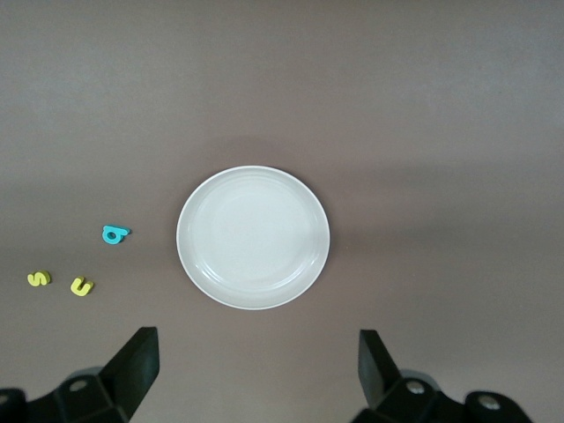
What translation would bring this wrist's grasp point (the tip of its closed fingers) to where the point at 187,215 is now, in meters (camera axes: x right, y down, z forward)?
(-0.114, -0.056, 0.275)

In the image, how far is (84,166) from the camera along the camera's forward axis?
1.432 ft

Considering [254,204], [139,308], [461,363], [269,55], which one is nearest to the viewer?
[269,55]

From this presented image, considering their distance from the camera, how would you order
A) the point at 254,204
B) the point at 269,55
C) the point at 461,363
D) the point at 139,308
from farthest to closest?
1. the point at 461,363
2. the point at 139,308
3. the point at 254,204
4. the point at 269,55

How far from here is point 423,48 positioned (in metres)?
0.414

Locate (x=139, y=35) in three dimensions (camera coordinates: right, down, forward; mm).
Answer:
(-171, -210, 400)

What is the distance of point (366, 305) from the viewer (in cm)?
50.2

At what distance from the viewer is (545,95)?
434 millimetres

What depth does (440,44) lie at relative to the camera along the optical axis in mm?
414

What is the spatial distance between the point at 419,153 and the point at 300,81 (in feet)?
0.595

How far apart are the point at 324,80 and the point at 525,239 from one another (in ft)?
1.193

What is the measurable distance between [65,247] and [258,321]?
0.288 m

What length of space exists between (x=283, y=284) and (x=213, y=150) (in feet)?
0.676

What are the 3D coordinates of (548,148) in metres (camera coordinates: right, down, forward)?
(0.354, -0.086, 0.452)

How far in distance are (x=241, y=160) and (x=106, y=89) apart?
185 millimetres

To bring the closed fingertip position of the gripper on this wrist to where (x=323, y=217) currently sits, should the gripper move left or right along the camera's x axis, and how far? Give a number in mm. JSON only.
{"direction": "right", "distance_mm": 63}

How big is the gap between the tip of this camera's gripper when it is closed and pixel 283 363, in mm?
399

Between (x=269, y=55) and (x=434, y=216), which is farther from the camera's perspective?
(x=434, y=216)

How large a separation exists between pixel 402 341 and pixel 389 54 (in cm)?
40.9

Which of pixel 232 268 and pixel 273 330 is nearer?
pixel 232 268

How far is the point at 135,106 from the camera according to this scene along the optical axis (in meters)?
0.420

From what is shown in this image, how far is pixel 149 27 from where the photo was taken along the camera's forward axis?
398 mm

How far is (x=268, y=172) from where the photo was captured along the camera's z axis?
43.2 cm

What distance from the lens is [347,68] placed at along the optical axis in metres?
0.417

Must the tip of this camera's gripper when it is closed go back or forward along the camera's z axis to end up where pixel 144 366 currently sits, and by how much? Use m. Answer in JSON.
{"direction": "back", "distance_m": 0.030}

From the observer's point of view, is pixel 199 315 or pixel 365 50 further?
pixel 199 315

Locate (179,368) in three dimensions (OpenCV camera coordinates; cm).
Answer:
(-16.1, 24.0, 52.0)
